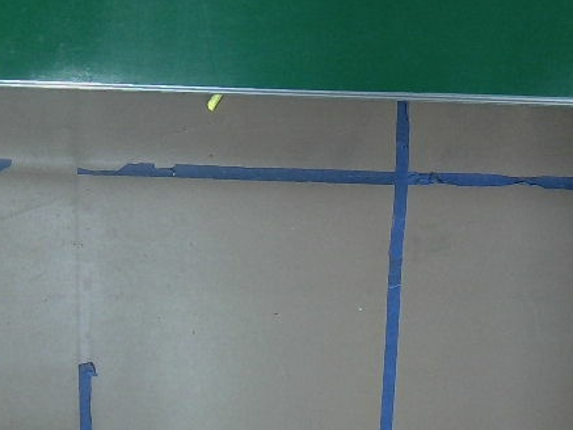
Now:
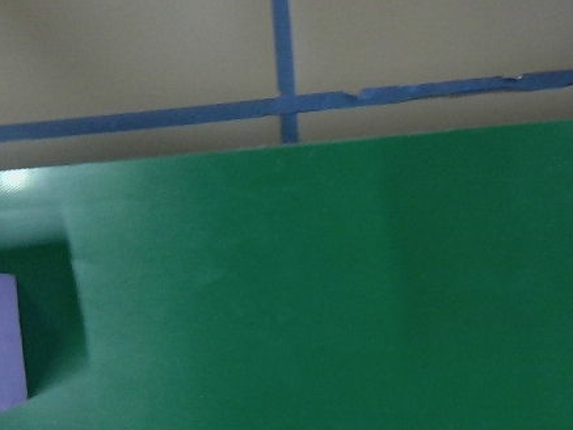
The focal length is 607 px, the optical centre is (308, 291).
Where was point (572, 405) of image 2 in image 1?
out of view
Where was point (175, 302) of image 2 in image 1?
out of view
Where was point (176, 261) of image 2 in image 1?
out of view
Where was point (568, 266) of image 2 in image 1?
out of view
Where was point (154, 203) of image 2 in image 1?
out of view
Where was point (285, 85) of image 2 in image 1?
out of view
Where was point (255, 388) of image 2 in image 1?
[392, 22]
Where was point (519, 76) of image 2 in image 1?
out of view
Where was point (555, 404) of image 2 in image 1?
out of view
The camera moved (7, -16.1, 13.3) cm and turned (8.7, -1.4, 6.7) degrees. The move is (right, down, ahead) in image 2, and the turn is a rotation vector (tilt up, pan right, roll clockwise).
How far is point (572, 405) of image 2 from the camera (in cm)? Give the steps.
Same point in image 1: out of view, so can't triangulate
Depth ~ 27.0 cm
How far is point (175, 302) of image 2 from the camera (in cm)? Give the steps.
Same point in image 1: out of view, so can't triangulate
Depth ~ 27.3 cm
